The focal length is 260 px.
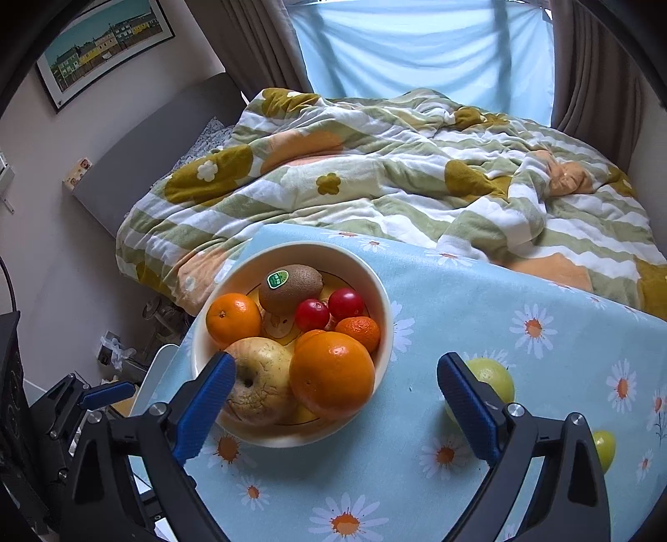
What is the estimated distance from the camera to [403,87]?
100.3cm

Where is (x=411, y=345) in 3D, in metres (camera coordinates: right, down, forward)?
(0.069, 0.054, 0.216)

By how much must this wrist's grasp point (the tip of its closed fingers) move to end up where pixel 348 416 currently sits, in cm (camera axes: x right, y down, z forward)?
(0.9, 5.0, 2.4)

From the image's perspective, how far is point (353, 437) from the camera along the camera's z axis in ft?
0.608

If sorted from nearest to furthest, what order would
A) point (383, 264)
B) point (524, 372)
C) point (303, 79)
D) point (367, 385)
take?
point (367, 385)
point (524, 372)
point (383, 264)
point (303, 79)

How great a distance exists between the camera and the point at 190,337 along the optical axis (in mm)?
275

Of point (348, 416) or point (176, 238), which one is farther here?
point (176, 238)

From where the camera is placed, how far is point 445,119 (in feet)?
2.369

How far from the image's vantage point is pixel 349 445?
0.599ft

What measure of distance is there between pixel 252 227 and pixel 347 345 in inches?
23.34

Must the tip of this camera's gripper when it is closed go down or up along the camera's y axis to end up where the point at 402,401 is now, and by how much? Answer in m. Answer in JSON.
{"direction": "down", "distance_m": 0.060}

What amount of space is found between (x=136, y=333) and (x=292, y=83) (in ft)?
5.100

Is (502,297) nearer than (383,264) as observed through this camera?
Yes

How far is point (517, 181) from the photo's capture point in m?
0.455

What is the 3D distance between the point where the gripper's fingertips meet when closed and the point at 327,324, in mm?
92

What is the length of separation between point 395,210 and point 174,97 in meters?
1.278

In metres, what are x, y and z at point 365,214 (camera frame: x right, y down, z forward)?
(0.071, -0.159, 0.560)

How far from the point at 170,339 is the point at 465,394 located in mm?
1323

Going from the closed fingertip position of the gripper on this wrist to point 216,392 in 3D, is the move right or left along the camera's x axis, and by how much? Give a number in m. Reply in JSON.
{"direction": "left", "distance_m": 0.050}

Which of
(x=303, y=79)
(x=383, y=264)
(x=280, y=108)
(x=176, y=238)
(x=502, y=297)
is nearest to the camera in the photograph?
(x=502, y=297)

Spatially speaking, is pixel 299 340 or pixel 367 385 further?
pixel 299 340

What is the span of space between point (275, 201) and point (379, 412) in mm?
616

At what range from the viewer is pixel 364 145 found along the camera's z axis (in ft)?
2.340

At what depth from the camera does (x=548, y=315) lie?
0.613 ft

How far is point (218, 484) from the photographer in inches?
7.02

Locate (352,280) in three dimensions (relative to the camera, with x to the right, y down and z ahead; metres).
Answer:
(0.017, -0.004, 0.247)

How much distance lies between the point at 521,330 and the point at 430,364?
0.097 m
